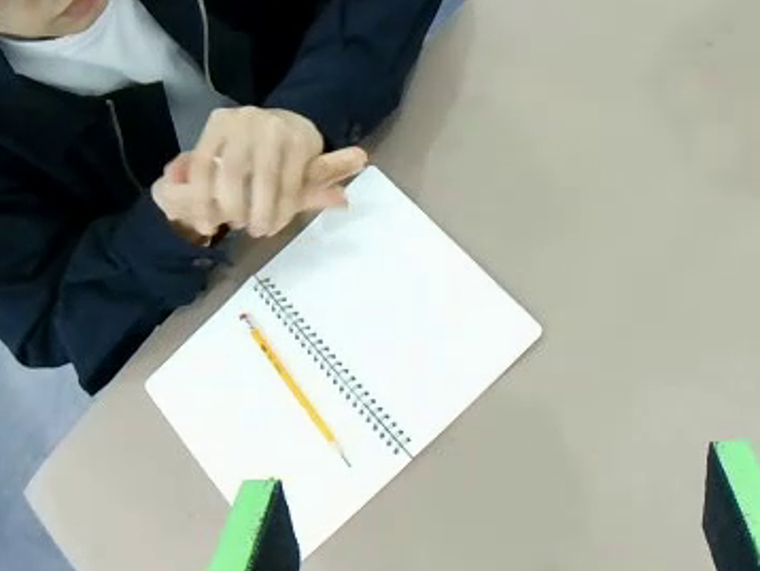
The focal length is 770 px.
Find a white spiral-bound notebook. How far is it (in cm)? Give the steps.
Location: (378, 317)
Edge pixels: (215, 483), (458, 246)
Span in pixels = sqrt((458 - 215)**2 + (483 - 246)**2) = 339 px
Physical span ~ 28.3 cm
Distance from the camera = focal length * physical span / span in pixels = 770 * 28.3 / 339 = 64.3 cm
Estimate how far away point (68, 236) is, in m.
0.64
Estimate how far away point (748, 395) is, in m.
0.54
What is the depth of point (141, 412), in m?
0.64
